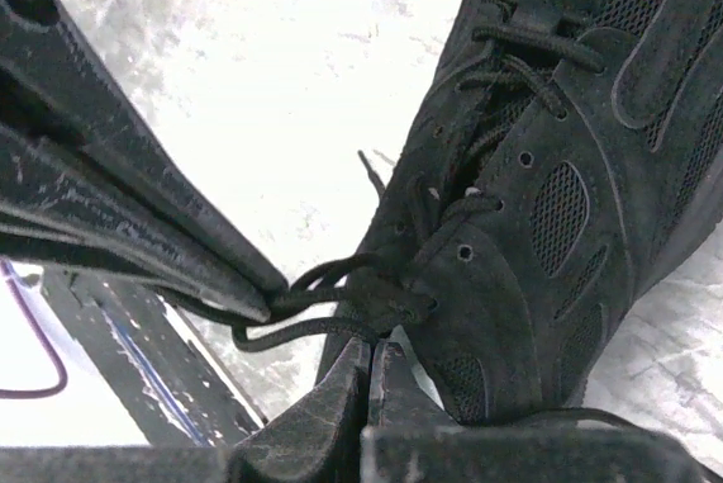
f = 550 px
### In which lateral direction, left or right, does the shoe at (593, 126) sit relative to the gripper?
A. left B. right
B

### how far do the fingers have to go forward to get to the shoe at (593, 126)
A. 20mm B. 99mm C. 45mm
C

